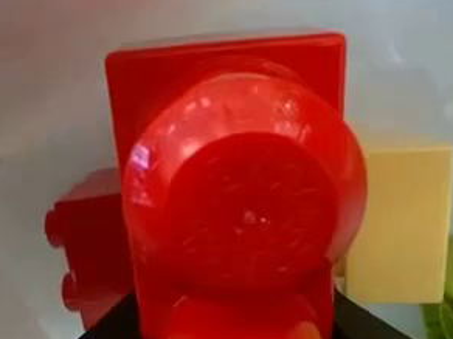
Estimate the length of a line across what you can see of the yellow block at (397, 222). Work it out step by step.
True size: about 3.2 cm
Endpoints: (388, 303), (407, 146)
Apparent size = sqrt((407 - 388)^2 + (303 - 146)^2) = 158 px
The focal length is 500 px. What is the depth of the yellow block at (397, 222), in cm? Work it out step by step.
Depth = focal length * true size / apparent size = 500 * 3.2 / 158 = 10.1 cm
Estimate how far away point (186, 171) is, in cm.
6.0
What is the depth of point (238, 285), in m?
0.06
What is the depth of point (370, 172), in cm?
9.6
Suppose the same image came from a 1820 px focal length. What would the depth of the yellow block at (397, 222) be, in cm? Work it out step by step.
Depth = focal length * true size / apparent size = 1820 * 3.2 / 158 = 36.9 cm
